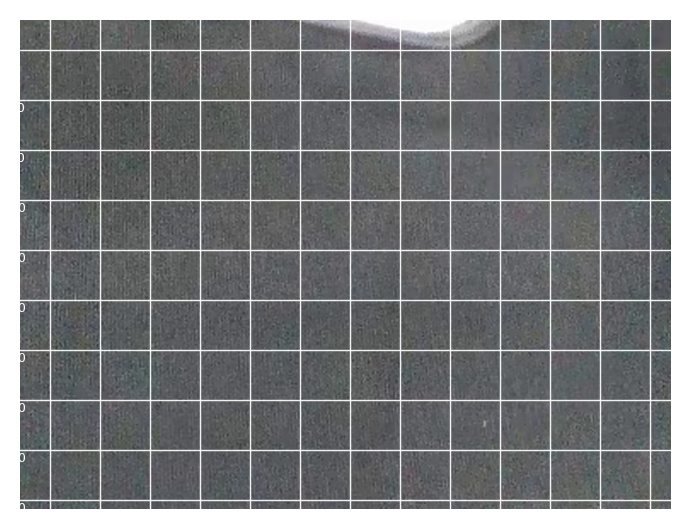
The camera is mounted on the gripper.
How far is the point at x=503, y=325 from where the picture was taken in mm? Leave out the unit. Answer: 200
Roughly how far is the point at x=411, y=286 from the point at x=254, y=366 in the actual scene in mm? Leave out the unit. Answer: 34
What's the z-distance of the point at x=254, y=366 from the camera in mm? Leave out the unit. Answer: 191
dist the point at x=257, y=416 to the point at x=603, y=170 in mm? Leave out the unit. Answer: 88
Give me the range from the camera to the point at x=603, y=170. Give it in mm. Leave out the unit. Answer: 216
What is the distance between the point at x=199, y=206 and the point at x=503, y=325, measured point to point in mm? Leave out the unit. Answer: 63
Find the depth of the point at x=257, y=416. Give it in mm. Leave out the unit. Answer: 188
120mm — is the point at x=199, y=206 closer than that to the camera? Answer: No.
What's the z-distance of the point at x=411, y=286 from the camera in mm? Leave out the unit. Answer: 201
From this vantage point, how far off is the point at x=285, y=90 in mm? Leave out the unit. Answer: 214
